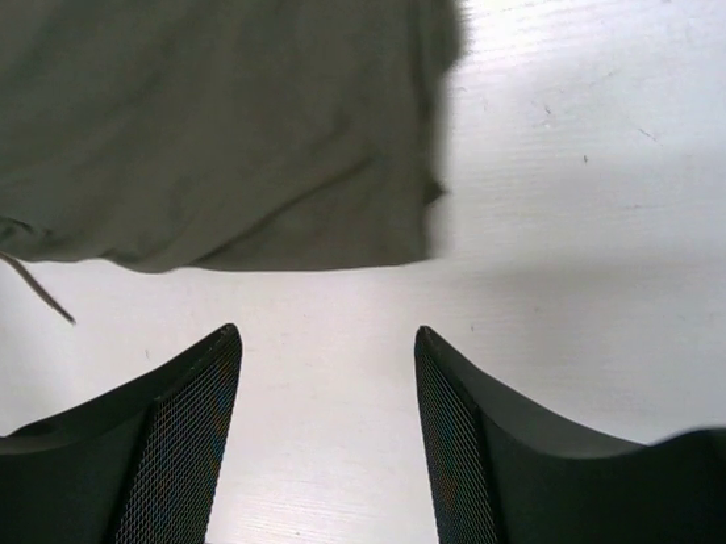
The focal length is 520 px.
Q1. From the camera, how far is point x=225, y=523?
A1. Point x=225, y=523 sits about 453 mm away.

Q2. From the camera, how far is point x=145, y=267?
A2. Point x=145, y=267 sits about 362 mm away.

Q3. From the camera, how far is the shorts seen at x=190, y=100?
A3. The shorts seen at x=190, y=100 sits about 289 mm away.

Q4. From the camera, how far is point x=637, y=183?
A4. Point x=637, y=183 sits about 237 mm away.

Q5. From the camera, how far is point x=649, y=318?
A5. Point x=649, y=318 sits about 257 mm away.

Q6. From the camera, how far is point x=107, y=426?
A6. Point x=107, y=426 sits about 76 mm away.

